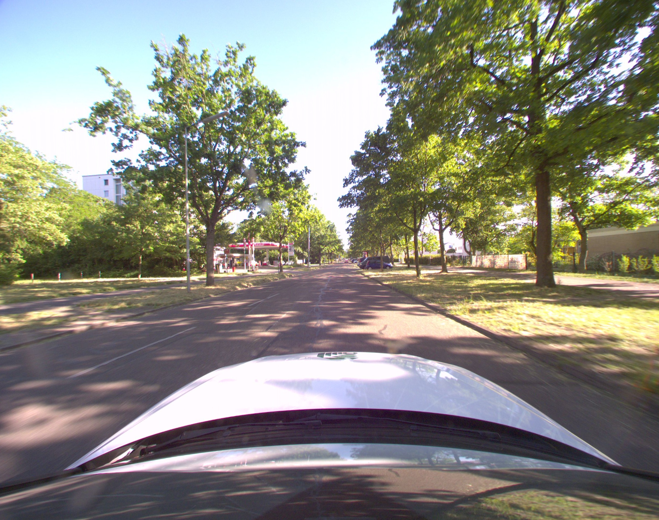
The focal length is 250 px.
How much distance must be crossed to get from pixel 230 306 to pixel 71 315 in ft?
16.2

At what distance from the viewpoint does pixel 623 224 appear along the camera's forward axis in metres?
17.1

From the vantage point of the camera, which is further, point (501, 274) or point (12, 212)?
point (12, 212)

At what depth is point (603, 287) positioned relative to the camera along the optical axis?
10.4 metres

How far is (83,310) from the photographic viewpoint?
30.3ft

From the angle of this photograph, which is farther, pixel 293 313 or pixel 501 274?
pixel 501 274

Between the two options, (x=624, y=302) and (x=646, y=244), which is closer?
(x=624, y=302)

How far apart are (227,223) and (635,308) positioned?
37038 mm

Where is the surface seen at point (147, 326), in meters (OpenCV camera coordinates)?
(-5.07, 1.82, 6.70)

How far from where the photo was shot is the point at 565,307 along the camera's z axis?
6612 millimetres

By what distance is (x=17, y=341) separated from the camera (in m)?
5.71

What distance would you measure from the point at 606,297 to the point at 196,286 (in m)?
19.7

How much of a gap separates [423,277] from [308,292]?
10.5 meters

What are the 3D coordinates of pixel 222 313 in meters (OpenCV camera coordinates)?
(-3.58, 1.73, 7.89)

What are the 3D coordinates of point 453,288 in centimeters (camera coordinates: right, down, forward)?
(549, 135, 1138)

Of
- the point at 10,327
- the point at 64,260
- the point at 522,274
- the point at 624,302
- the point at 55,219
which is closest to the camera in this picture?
the point at 10,327

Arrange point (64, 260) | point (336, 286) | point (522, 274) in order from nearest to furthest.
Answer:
point (336, 286), point (522, 274), point (64, 260)

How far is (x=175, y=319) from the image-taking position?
747 centimetres

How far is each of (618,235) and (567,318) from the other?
2474 centimetres

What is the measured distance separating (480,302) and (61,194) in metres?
50.9

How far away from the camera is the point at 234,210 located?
698 inches

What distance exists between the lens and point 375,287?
13805 mm

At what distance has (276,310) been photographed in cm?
763
